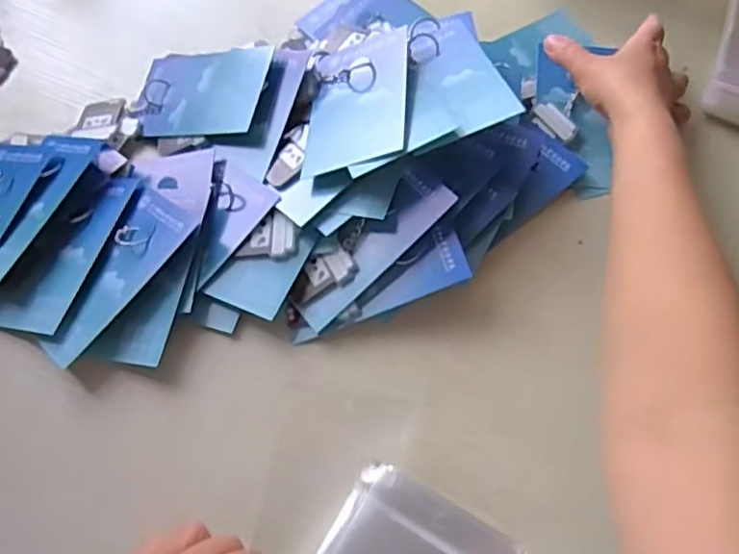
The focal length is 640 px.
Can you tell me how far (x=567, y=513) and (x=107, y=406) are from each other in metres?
0.31

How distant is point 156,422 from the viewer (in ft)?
1.43

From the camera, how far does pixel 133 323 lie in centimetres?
43.8

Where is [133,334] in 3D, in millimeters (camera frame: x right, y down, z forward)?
(-161, 39, 436)

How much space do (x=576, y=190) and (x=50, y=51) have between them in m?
0.51

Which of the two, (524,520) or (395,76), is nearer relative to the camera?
(524,520)

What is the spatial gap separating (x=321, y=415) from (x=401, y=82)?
0.25m

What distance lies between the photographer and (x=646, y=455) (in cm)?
29.3

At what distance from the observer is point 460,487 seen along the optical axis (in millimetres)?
402

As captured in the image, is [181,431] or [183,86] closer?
[181,431]

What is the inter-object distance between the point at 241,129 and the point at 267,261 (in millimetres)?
109

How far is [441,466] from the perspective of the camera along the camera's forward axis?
410 millimetres

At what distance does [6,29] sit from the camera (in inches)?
24.50

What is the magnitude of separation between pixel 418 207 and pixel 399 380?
12.3 cm

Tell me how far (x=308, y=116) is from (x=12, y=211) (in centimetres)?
23.5

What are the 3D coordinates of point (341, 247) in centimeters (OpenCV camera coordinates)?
(-2.0, -2.1, 45.4)

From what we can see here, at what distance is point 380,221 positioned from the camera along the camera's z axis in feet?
1.50

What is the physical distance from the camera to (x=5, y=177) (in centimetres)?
50.8

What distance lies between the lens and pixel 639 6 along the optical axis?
0.62 meters

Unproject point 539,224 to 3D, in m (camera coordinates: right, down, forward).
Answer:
(0.131, -0.040, 0.495)

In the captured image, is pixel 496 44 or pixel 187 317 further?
pixel 496 44

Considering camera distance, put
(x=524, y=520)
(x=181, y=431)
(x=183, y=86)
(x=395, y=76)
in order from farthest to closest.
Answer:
(x=183, y=86), (x=395, y=76), (x=181, y=431), (x=524, y=520)

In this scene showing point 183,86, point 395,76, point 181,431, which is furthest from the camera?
point 183,86
